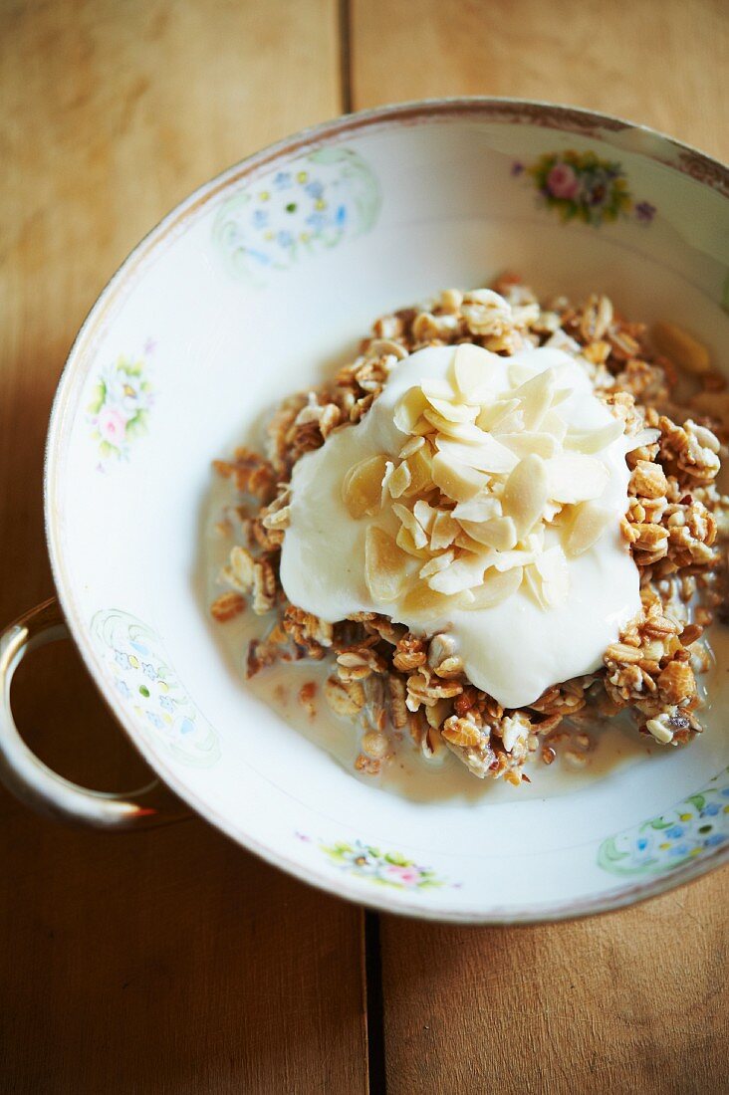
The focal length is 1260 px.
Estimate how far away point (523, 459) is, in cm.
21.9
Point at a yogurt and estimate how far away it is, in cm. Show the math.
Position in the image: (501, 501)
Opposite edges: (307, 455), (635, 579)
Size in the image = √((635 − 307)² + (579 − 455)²) = 351 px
Real size ≈ 6.2 cm
Distance from the camera = focal length × real size ÷ size in the image = 1260 × 6.2 ÷ 351 = 22.3 cm
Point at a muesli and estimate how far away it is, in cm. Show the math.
Position in the image: (500, 526)
Opposite edges: (250, 675), (724, 385)
Size in the image = √((724 − 250)² + (675 − 385)²) = 556 px
Real size ≈ 10.1 cm
Distance from the camera = focal length × real size ÷ size in the image = 1260 × 10.1 ÷ 556 = 22.9 cm
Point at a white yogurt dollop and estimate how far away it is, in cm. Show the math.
Position in the image: (508, 625)
Opposite edges: (294, 468), (632, 615)
Size in the image = √((632 − 294)² + (615 − 468)²) = 369 px
Real size ≈ 6.7 cm
Distance from the camera = focal length × real size ÷ size in the image = 1260 × 6.7 ÷ 369 = 22.9 cm
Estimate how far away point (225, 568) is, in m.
0.247
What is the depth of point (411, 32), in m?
0.292
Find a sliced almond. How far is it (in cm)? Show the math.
Position in the image: (526, 493)
Opposite edges: (520, 539), (533, 453)
Size in the image = √((533 − 520)² + (539 − 453)²) = 87 px
Real size ≈ 1.5 cm
Distance from the camera = focal length × real size ÷ size in the image = 1260 × 1.5 ÷ 87 = 21.7 cm
